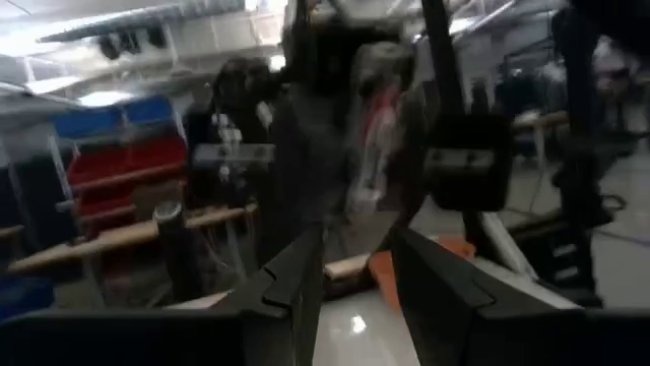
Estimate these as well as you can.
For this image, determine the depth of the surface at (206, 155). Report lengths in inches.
7.3in
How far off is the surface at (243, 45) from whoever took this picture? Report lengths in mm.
3941mm
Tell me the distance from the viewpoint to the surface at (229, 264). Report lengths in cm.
292.8cm
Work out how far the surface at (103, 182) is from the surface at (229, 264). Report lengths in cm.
156.2cm
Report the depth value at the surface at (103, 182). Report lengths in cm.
322.8cm
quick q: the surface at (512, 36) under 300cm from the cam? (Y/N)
N
